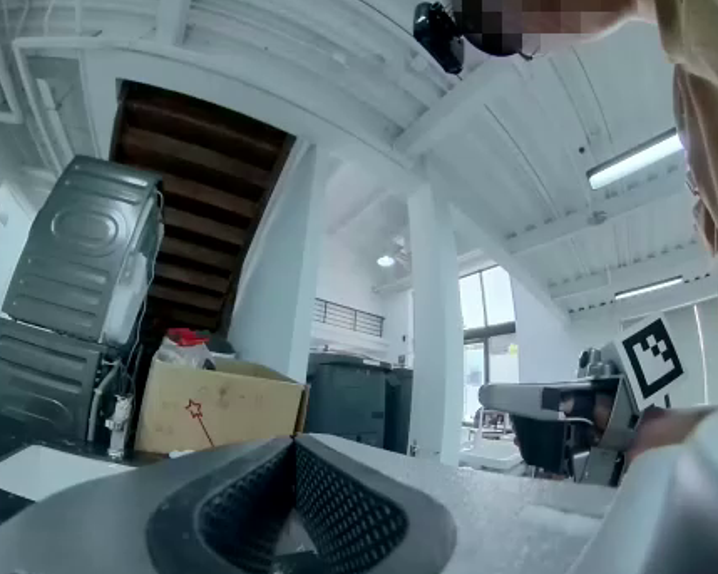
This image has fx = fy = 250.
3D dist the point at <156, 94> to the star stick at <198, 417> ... 7.0 ft
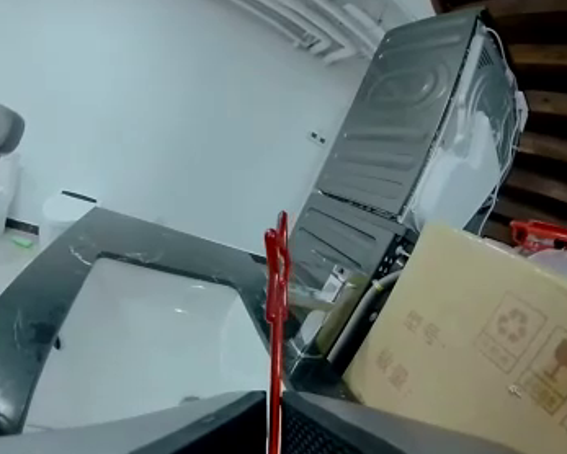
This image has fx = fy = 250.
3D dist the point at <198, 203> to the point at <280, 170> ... 3.1 ft
